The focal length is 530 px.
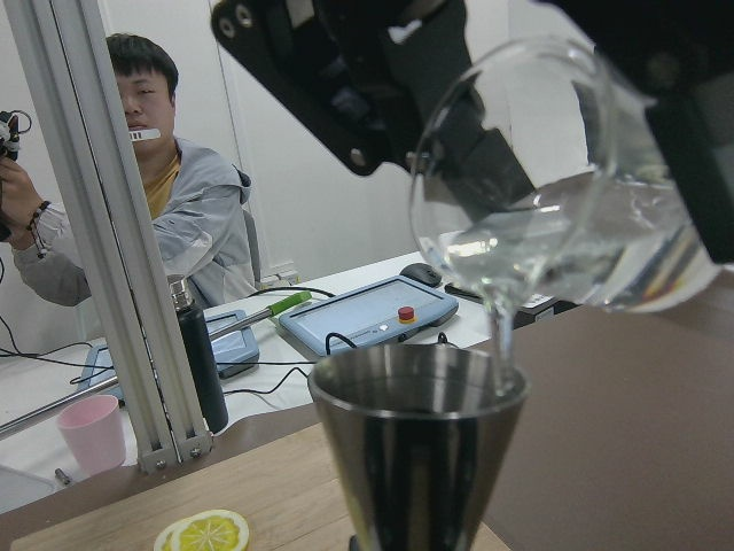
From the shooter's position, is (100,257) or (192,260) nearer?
(100,257)

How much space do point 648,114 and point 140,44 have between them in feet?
3.922

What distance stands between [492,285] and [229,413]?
0.730 meters

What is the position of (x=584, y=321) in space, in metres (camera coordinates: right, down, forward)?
(0.289, 0.058, 0.712)

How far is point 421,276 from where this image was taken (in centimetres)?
117.5

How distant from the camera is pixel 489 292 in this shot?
5.36 inches

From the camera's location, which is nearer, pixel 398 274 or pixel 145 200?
pixel 145 200

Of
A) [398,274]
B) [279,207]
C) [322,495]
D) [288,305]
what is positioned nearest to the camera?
[322,495]

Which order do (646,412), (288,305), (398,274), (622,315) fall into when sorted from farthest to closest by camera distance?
(398,274)
(288,305)
(622,315)
(646,412)

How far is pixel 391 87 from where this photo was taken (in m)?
0.143

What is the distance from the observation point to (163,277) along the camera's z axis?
1.566 feet

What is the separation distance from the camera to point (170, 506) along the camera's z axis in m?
0.451

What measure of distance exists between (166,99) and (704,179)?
3.992ft

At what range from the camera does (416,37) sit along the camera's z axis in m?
0.140

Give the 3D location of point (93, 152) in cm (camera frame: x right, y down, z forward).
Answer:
(-22.1, -10.2, 43.0)

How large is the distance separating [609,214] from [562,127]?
0.022m

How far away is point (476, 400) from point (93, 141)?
411mm

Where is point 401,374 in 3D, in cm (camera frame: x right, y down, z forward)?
(0.9, 2.5, 13.6)

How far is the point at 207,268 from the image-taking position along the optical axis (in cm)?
119.4

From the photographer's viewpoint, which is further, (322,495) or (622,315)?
(622,315)

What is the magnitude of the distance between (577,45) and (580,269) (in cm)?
5.5

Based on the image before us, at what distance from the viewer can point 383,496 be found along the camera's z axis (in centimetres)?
10.5

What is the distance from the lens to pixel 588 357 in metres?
0.627
